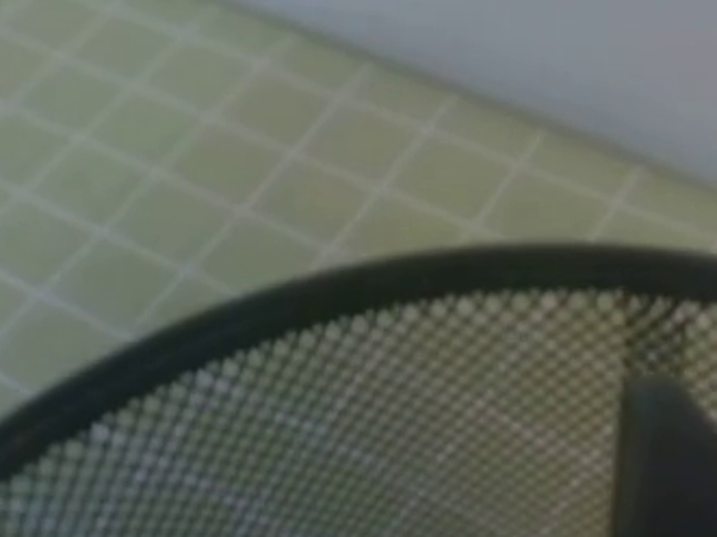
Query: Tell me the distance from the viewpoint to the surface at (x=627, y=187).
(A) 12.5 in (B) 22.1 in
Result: (B)
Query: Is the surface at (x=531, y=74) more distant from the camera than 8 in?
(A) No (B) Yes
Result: (B)
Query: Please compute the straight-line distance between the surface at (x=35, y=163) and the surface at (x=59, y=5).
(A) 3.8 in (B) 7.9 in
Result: (A)
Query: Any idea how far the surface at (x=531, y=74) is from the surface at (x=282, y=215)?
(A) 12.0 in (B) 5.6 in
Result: (B)
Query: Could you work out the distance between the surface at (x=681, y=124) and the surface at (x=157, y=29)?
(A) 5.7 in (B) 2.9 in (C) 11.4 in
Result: (C)
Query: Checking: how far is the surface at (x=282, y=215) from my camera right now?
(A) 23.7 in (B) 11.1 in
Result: (A)
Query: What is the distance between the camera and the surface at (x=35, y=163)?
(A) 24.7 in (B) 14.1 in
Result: (A)
